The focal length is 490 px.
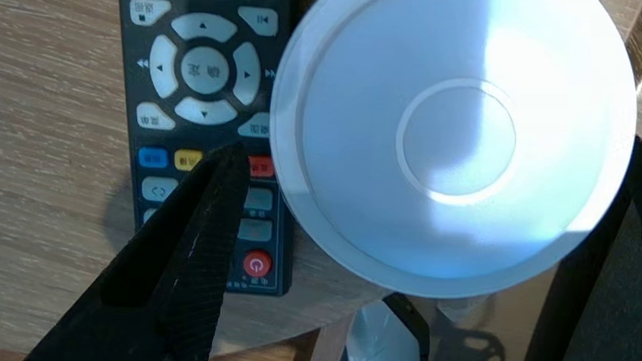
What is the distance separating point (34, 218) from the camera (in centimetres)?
17.8

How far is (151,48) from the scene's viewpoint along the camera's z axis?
5.40 inches

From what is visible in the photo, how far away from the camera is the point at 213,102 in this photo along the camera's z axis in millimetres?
139

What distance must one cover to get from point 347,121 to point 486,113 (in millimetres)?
28

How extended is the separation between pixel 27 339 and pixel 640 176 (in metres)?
0.206

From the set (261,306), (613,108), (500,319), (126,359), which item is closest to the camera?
(126,359)

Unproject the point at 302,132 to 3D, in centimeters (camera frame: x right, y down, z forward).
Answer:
(-0.4, -1.0, 10.2)

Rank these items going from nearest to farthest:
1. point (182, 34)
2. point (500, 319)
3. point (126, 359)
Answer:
point (126, 359) → point (182, 34) → point (500, 319)

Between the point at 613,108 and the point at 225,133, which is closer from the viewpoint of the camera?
the point at 613,108

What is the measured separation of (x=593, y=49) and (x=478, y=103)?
2.4 centimetres

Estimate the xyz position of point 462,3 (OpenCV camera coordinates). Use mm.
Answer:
(26, -33, 89)

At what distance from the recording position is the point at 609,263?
0.625 m

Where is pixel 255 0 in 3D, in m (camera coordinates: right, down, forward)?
(-0.017, -0.047, 0.129)

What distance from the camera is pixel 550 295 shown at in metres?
0.778

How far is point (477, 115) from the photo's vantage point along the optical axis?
0.098m

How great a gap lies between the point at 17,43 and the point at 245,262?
0.098 m

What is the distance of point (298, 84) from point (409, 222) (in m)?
0.037

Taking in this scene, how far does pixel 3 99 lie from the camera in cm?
16.7

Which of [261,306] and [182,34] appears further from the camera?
[261,306]

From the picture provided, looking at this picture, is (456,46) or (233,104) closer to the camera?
(456,46)

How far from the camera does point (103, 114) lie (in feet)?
0.541

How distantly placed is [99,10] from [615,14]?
155 millimetres

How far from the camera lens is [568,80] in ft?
0.304
